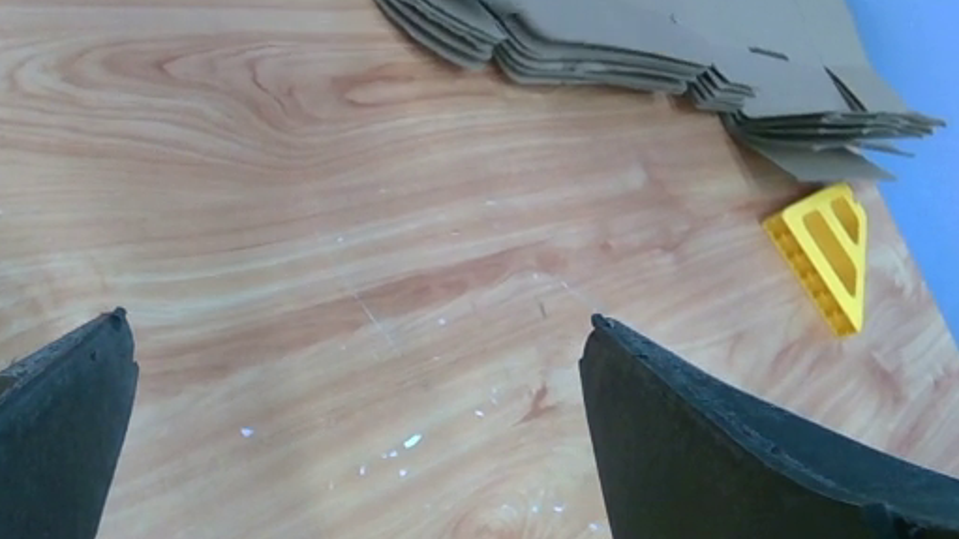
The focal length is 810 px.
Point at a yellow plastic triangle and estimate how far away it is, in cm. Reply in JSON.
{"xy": [822, 252], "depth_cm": 55.0}
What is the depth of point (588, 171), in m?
0.44
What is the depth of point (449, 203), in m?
0.37
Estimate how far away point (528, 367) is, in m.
0.36
